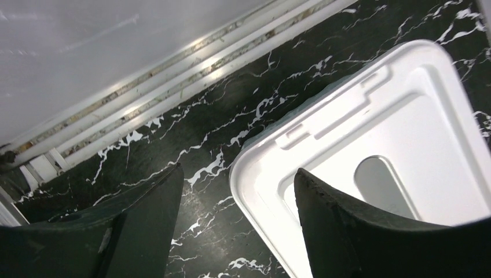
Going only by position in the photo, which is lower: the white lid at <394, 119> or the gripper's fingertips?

the gripper's fingertips

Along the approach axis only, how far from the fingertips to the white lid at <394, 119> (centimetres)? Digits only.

6.2

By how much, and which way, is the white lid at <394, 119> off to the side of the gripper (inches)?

right 5.0

